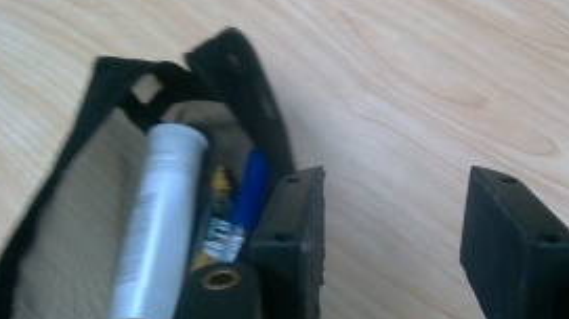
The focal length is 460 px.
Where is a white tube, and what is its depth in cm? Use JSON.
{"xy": [160, 227], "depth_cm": 18.2}
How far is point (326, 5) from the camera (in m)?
0.267
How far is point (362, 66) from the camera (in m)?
0.248
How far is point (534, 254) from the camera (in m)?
0.074
